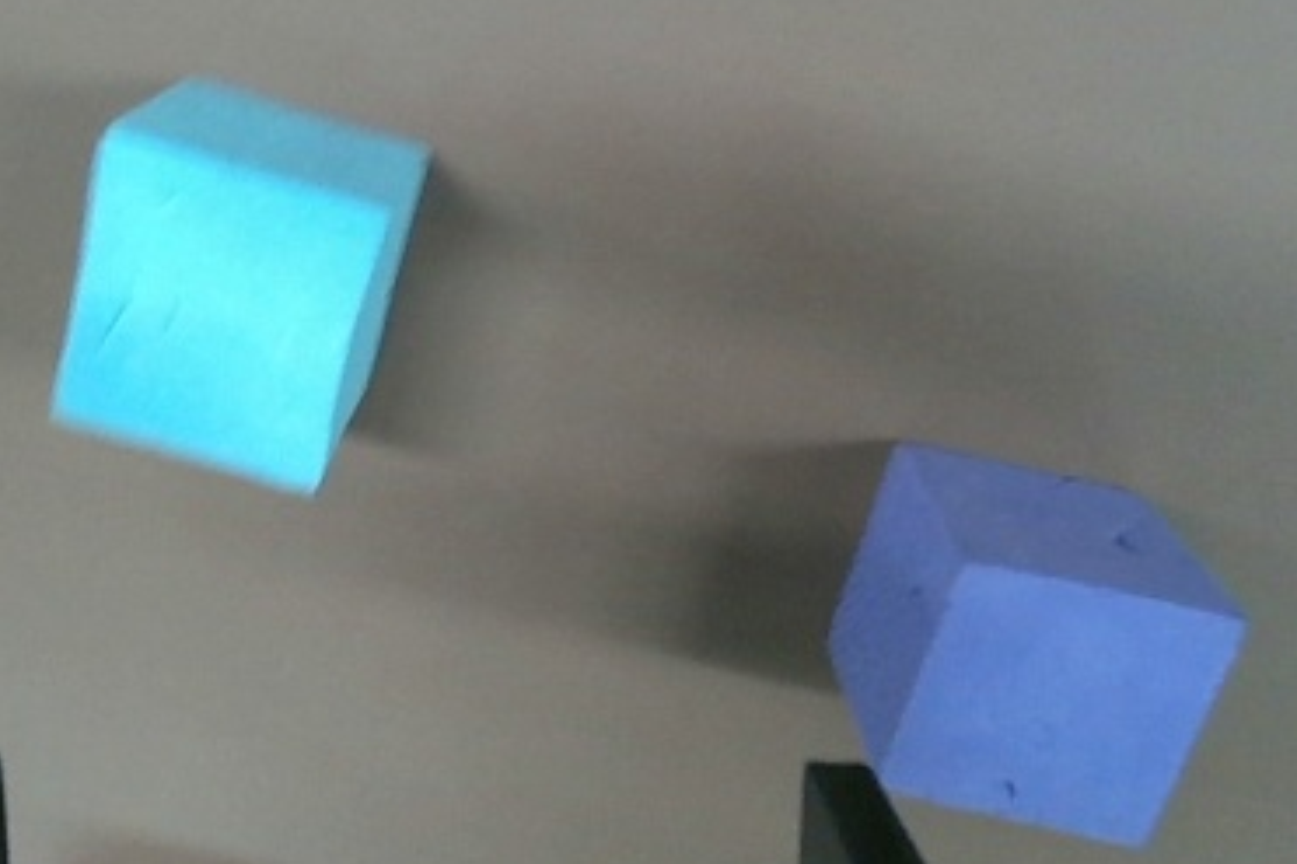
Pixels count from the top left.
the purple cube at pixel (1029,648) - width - 8.8 cm
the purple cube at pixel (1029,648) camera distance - 28.0 cm
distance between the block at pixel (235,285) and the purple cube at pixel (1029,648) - 18.0 cm
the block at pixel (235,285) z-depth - 27.4 cm
